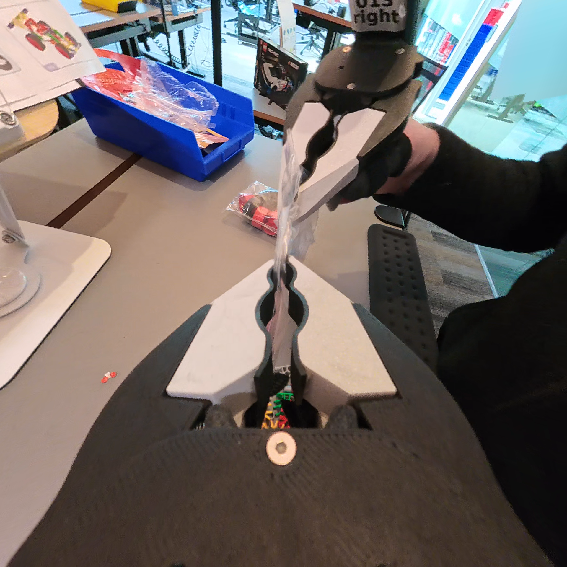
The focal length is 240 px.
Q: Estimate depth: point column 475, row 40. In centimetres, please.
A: 350.6 centimetres from the camera.
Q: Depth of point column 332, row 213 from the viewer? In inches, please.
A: Roughly 20.2 inches from the viewpoint.
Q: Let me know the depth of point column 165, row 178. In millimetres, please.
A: 475 millimetres, roughly.
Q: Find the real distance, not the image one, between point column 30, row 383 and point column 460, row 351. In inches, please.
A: Around 19.7 inches, point to point.
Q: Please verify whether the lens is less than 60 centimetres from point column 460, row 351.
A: Yes
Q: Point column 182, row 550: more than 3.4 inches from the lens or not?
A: No
